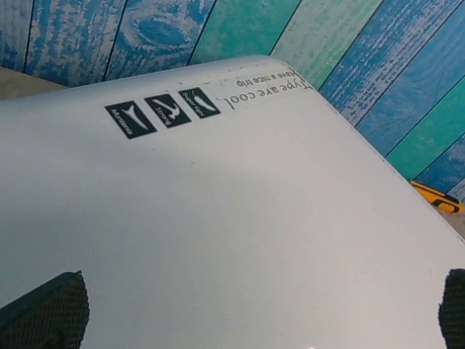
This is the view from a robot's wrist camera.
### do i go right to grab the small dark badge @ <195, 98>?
No

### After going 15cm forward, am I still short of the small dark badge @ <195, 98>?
Yes

